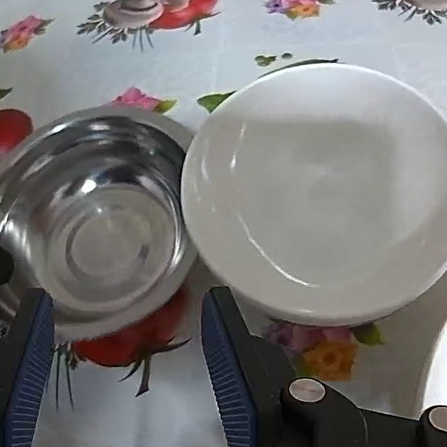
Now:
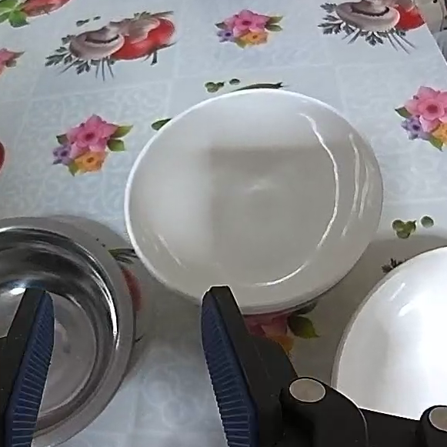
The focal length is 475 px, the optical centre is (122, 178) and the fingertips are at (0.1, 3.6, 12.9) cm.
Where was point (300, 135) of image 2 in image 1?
[376, 117]
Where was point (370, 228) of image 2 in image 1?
out of view
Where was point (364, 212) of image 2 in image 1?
out of view
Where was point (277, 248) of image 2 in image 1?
[347, 244]
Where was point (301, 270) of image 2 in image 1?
[376, 271]
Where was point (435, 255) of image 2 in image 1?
out of view
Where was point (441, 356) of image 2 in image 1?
out of view
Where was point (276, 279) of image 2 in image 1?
[344, 280]
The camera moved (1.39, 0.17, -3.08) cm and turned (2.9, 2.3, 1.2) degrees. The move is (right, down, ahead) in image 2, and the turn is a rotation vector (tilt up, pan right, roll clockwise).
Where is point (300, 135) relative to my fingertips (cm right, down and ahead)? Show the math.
In image 1: (376, 117)
Lens distortion: too large to triangulate
Estimated depth ≈ 21.1 cm
Right of the camera ≈ 8.3 cm
Down from the camera ≈ -2.0 cm
Offset = (right, down, depth) - fingertips = (8.3, -2.0, 21.1) - (0.1, 3.6, 12.9) = (8.2, -5.6, 8.2) cm
Between the fingers? no
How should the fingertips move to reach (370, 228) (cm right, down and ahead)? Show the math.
In image 1: out of view, so can't triangulate
Estimated depth ≈ 16.3 cm
Right of the camera ≈ 9.5 cm
Down from the camera ≈ 1.9 cm
Offset = (right, down, depth) - fingertips = (9.5, 1.9, 16.3) - (0.1, 3.6, 12.9) = (9.4, -1.7, 3.4) cm
Between the fingers? no
